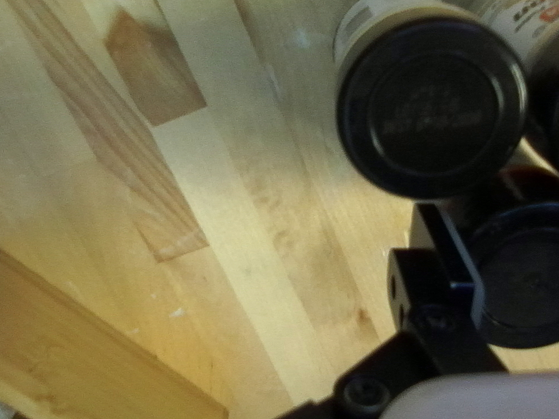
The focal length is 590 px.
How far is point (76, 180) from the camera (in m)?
0.266
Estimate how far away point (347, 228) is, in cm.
26.9
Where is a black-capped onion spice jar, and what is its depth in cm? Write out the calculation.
Pixel: (428, 70)
Endpoints: (338, 94), (524, 86)
Size in the image = √((524 − 338)² + (94 − 86)²) = 186 px
Real size ≈ 4.1 cm
Distance = focal length × real size ÷ size in the image = 590 × 4.1 ÷ 186 = 13.0 cm
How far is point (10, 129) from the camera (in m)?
0.258
